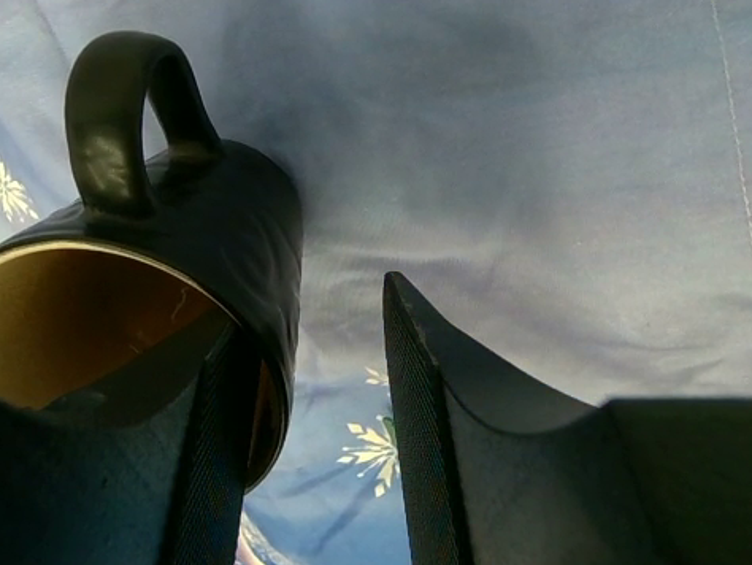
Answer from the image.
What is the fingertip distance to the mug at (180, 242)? 0.052 m.
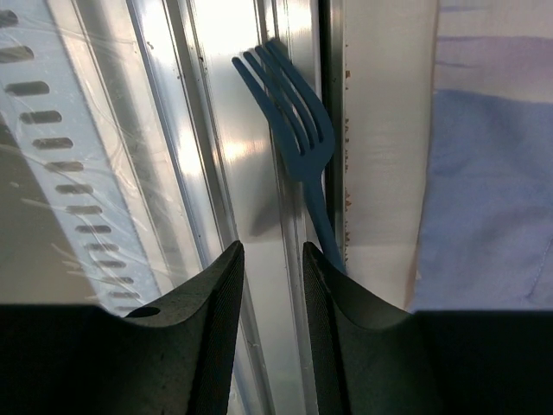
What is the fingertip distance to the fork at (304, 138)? 0.052 m.
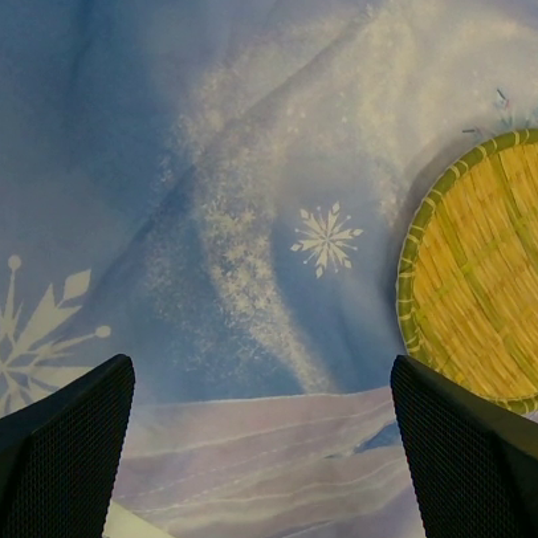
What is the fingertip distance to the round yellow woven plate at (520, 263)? 0.244 m.
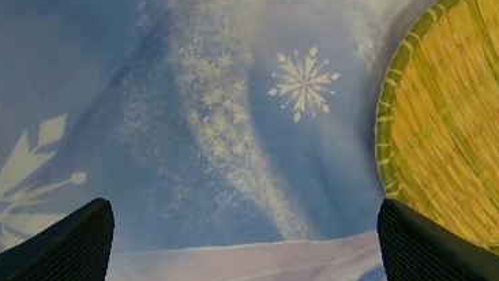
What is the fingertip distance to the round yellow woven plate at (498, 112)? 0.247 m.
